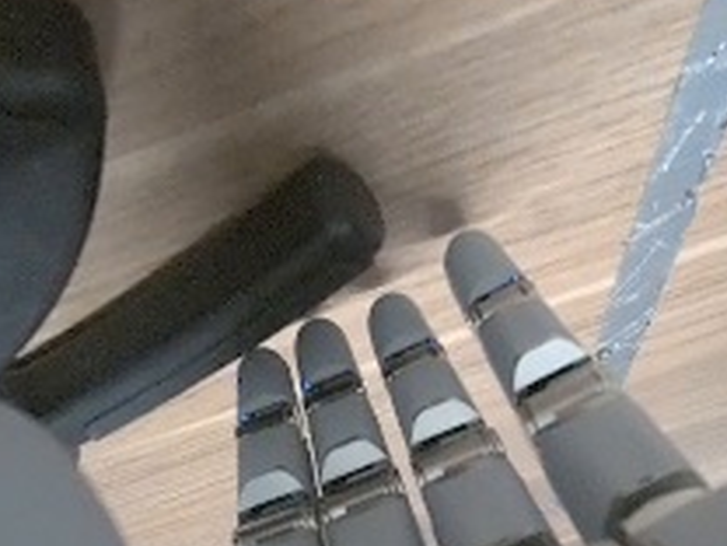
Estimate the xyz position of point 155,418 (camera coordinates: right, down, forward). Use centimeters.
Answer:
(-6.2, 4.0, 22.6)

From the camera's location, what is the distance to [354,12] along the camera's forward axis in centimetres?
14.0

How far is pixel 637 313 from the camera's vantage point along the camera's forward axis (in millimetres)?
266

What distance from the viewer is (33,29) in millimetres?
110

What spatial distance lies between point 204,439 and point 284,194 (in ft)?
0.371

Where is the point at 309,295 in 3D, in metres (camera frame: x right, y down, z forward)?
(-0.011, 0.005, 0.162)

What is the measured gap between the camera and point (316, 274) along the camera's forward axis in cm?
15.8

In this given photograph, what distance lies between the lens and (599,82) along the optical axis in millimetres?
172

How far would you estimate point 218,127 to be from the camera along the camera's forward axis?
150 mm

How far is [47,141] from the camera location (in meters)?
0.113

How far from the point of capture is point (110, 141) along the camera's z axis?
144mm

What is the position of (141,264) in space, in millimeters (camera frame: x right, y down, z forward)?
(-49, -1, 171)

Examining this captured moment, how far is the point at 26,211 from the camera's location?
0.121 metres

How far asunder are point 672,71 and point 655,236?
63 mm
